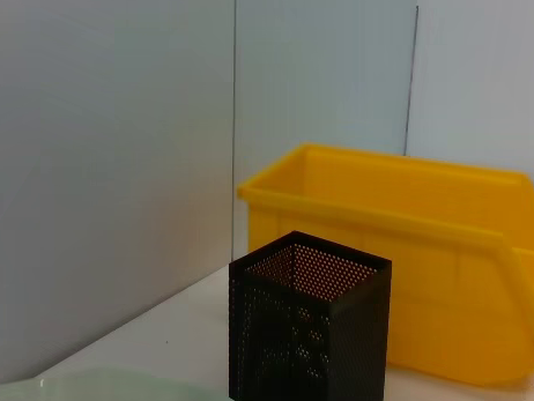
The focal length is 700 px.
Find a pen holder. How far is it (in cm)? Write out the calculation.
Pixel: (310, 339)
Endpoints: (229, 322), (388, 322)
Size in pixels = 388 - 229 = 159 px
Actual size ≈ 9.7 cm
Distance from the camera = focal length × actual size / size in pixels = 700 × 9.7 / 159 = 42.7 cm
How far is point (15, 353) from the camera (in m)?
0.49
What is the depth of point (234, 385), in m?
0.44
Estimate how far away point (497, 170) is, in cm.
56.3
